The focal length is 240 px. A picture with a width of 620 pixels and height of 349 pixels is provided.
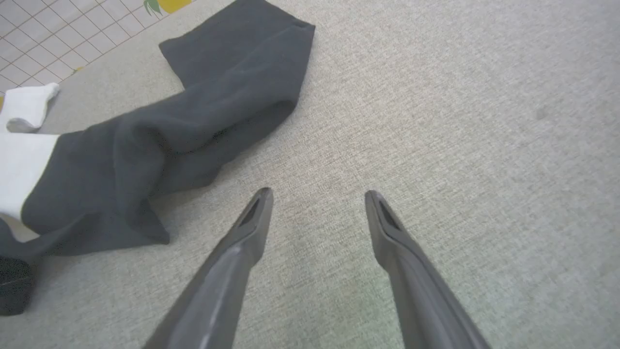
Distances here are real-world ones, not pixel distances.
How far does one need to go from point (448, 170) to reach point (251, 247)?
0.11 m

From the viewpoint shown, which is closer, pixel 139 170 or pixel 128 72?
pixel 139 170

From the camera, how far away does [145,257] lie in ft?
0.45

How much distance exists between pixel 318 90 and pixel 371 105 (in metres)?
0.04

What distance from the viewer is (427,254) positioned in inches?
4.48

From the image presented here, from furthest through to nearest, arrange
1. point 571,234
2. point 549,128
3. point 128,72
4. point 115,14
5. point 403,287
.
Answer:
1. point 115,14
2. point 128,72
3. point 549,128
4. point 571,234
5. point 403,287

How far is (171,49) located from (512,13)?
279 millimetres

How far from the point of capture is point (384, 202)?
0.320 feet

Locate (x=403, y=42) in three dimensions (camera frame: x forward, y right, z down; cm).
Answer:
(16.8, 6.6, -9.3)

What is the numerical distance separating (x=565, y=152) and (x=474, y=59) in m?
0.08

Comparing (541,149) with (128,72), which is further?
(128,72)

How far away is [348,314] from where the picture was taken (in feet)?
0.36

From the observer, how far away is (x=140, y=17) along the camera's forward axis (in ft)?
2.09

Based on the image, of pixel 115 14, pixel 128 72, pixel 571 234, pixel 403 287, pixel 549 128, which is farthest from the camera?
pixel 115 14

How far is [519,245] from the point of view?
0.11m

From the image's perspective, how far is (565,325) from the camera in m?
0.10

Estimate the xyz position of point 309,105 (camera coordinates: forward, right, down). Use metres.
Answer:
(0.157, 0.000, -0.045)

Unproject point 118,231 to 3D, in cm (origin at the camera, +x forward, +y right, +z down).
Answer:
(14.4, -11.8, 3.6)

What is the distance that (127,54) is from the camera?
0.813ft

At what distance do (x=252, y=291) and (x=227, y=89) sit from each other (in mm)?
126

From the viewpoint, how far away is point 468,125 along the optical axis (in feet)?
0.44

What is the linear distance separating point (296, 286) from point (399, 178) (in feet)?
0.26

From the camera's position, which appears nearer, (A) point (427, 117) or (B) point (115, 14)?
(A) point (427, 117)
